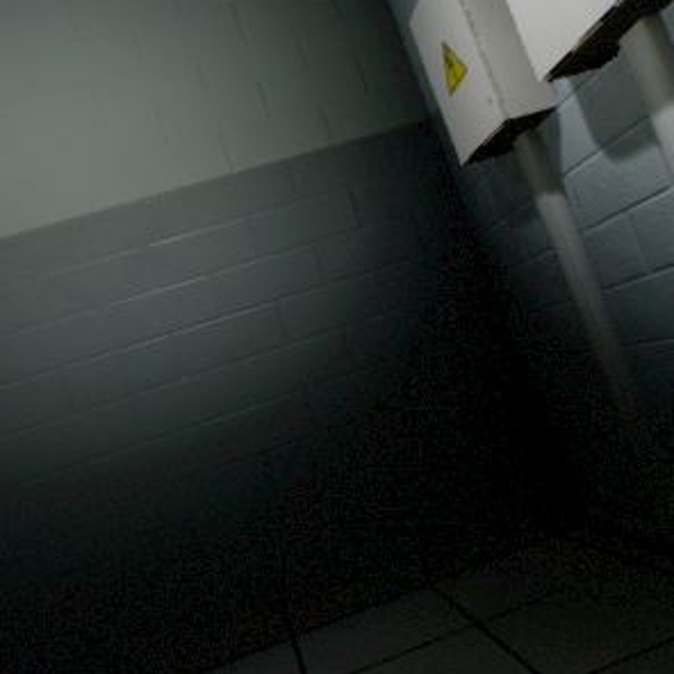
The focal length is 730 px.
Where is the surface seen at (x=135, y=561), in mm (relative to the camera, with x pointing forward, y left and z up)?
(2489, 683, -740)

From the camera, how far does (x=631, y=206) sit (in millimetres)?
1804

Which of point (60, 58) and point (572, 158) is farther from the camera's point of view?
point (60, 58)

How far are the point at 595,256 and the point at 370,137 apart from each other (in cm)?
108

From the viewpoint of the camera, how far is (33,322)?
2.51m

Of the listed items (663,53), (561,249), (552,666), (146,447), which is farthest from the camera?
(146,447)

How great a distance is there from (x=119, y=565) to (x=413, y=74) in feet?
6.90

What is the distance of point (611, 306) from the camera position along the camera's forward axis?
2046 millimetres

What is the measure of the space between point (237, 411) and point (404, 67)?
1.48 metres

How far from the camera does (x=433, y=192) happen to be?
9.11 ft

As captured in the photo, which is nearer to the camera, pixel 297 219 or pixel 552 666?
pixel 552 666

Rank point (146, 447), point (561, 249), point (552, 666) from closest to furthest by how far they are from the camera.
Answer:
point (552, 666) < point (561, 249) < point (146, 447)

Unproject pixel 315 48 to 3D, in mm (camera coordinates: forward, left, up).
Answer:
(2765, 89, 1136)

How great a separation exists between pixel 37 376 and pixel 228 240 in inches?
32.2

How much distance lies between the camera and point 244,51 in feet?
8.93

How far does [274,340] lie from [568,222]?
1.10m

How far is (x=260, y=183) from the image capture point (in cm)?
268

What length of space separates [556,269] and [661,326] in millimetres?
467

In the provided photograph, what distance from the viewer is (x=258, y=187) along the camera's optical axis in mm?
2678

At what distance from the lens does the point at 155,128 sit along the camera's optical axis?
264 centimetres

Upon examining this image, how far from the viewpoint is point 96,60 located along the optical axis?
104 inches

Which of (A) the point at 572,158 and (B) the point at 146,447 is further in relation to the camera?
(B) the point at 146,447

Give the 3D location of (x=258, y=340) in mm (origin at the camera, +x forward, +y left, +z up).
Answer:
(2622, 288, 0)
